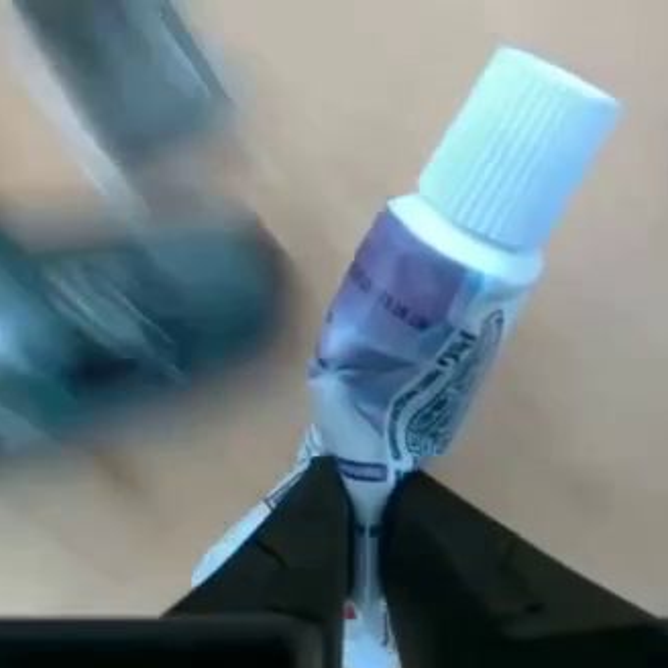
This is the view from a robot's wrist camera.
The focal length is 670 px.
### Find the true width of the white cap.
1.8 cm

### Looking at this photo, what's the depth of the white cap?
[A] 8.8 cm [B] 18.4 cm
A

